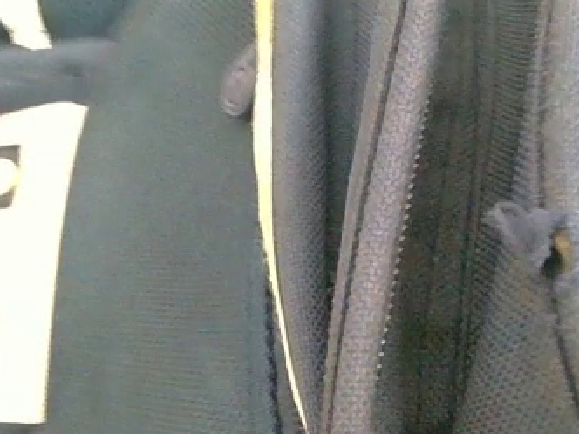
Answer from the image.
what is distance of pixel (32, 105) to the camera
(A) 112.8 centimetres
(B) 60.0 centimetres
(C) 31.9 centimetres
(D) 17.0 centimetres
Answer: (C) 31.9 centimetres
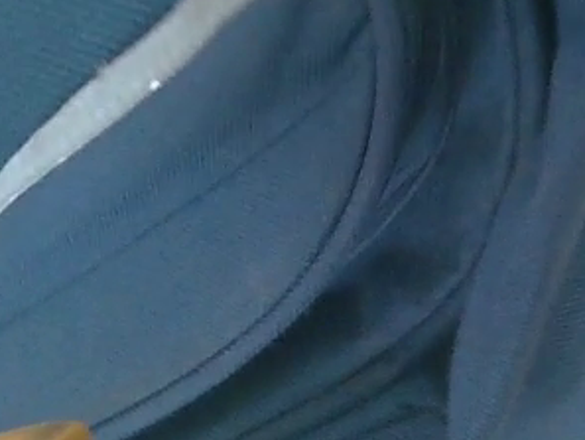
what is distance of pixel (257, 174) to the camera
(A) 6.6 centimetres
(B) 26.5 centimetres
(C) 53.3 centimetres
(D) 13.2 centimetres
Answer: (D) 13.2 centimetres
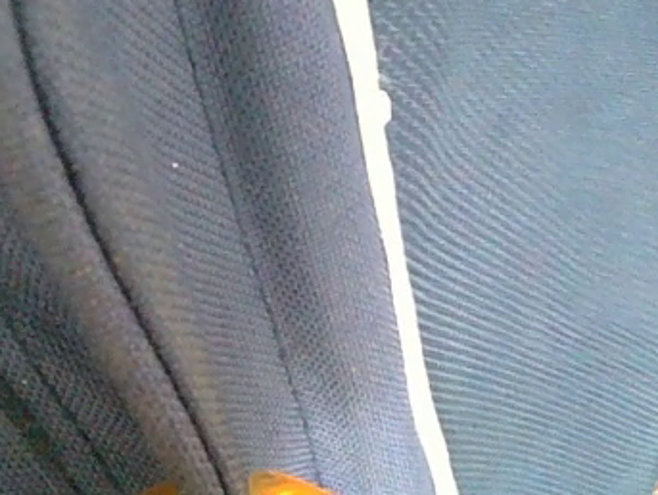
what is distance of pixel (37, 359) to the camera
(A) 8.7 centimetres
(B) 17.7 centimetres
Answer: (A) 8.7 centimetres
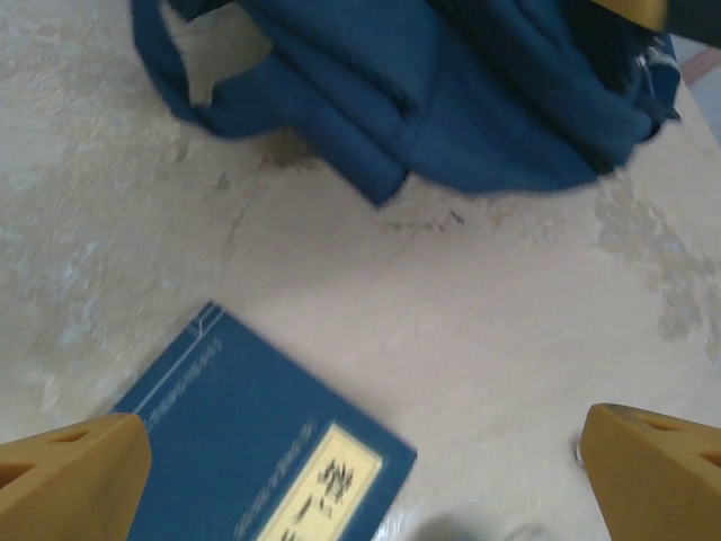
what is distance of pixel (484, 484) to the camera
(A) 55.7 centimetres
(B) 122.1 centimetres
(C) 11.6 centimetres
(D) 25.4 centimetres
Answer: (D) 25.4 centimetres
